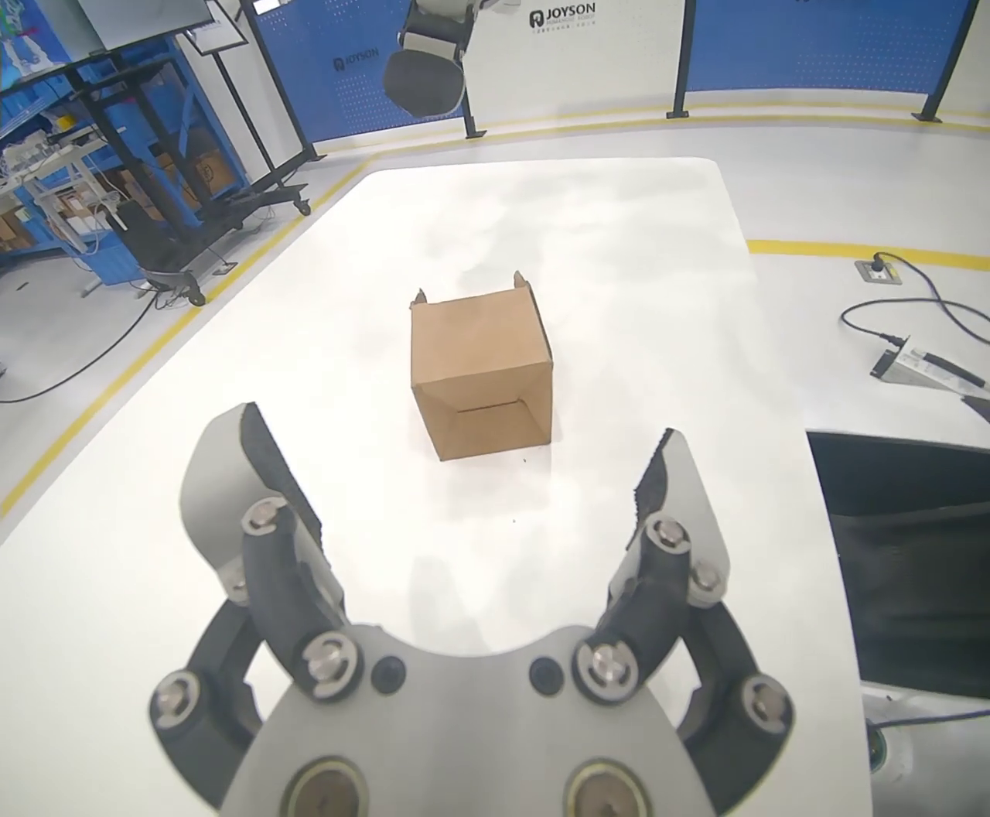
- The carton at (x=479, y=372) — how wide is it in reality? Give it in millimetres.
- 79 mm
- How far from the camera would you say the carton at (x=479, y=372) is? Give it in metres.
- 0.204 m
